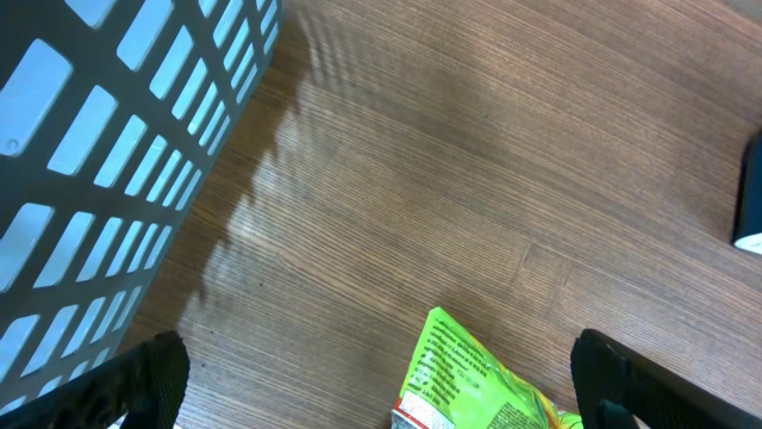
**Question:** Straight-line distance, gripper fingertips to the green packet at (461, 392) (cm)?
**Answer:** 18.3 centimeters

